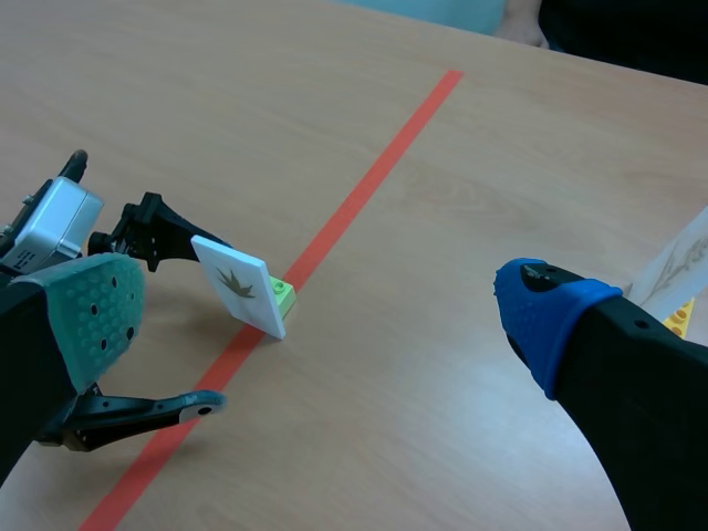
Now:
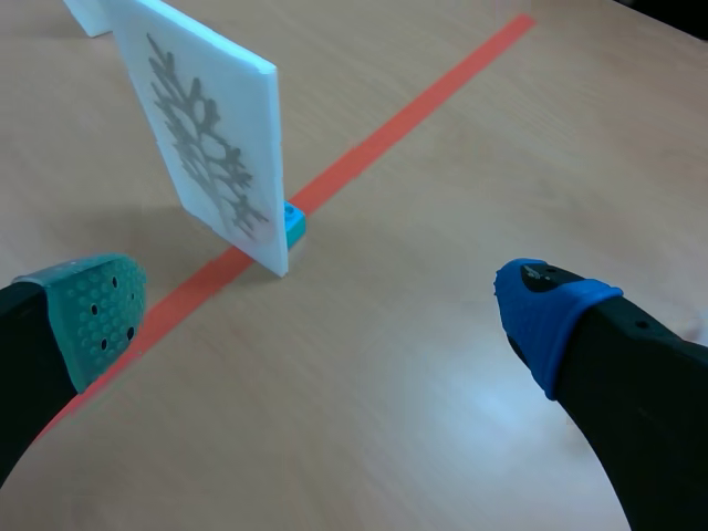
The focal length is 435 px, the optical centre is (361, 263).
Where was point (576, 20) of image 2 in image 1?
[494, 65]
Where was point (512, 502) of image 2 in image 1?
[517, 442]
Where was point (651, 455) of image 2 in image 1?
on the gripper
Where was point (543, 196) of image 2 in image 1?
[495, 210]
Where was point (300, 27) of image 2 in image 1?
[277, 117]
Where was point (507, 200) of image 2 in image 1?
[467, 220]
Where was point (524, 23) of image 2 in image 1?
[453, 76]
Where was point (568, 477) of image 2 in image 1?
[554, 415]
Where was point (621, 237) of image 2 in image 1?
[560, 229]
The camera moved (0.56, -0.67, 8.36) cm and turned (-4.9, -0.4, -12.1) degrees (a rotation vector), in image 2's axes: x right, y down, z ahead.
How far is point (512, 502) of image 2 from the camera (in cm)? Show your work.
Match in image 1: (517, 442)
Lens distortion: small
Without the rotation = (517, 442) rotated by (4.9, 0.4, 12.1) degrees = (479, 428)
Disparity in y = 428 - 502 = -74 px
Pixels from centre = 428 - 263 = 165 px
Depth = (focal length × move down - pixels from centre × move ahead) / disparity = (435 × (-0.67) - 165 × 8.36) / (-74) = (-291.45 - 1379.4) / (-74) = -1670.85 / (-74) = 22.6 cm
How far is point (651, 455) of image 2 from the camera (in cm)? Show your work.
Match in image 1: it moves with the camera, so can't triangulate
Estimated depth ≈ 6.9 cm
